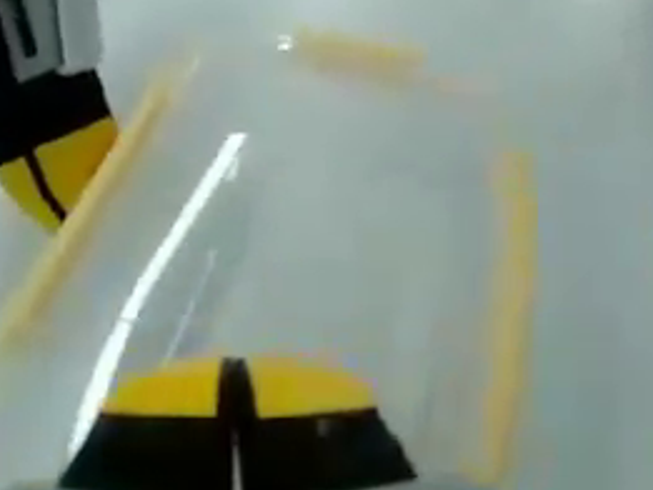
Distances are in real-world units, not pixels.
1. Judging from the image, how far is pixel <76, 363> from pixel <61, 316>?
Best guess: 2.5 cm.
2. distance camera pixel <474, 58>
Around 32.7 cm.
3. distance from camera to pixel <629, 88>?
It's about 32.5 cm away.
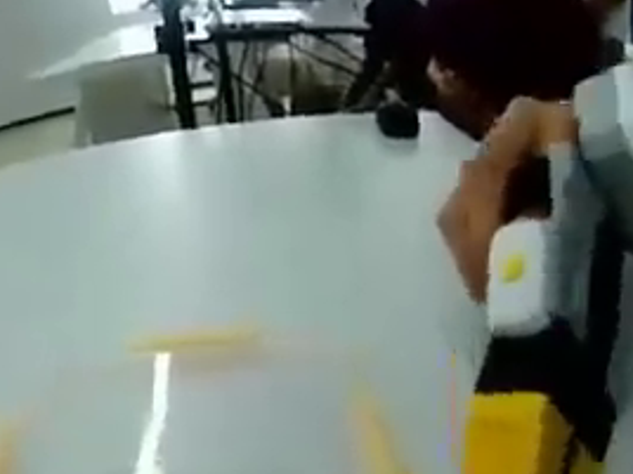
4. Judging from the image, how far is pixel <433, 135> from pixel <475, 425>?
Best guess: 60.4 cm.
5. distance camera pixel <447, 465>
Around 22.9 cm.
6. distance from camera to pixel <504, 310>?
It's about 13.5 cm away.
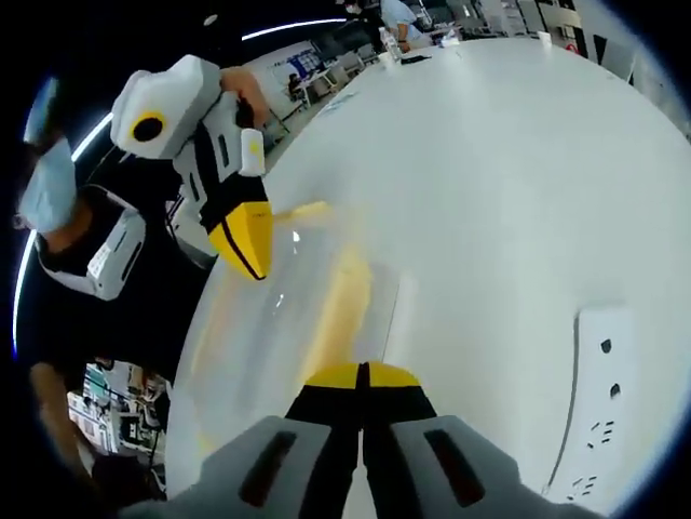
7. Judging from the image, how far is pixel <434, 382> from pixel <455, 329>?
Best guess: 3.9 cm.
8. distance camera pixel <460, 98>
Around 30.8 cm.
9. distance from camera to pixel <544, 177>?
It's about 15.6 cm away.
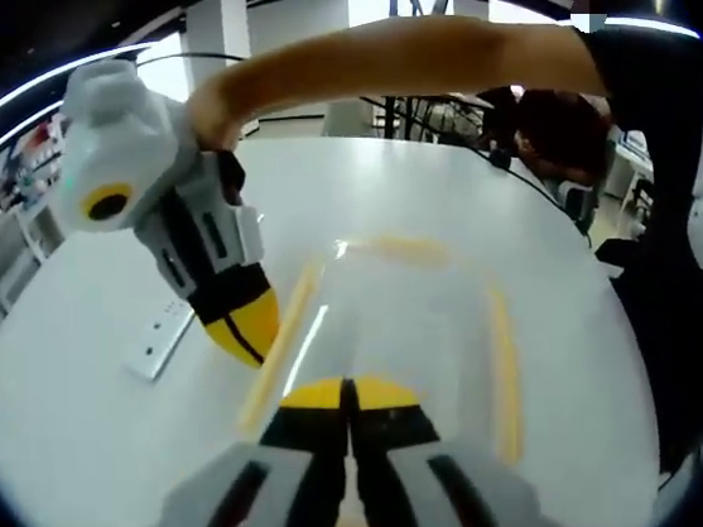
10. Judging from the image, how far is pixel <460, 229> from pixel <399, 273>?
Best guess: 13.5 cm.
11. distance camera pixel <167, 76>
Around 304.7 cm.
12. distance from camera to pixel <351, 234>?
It's about 35.4 cm away.
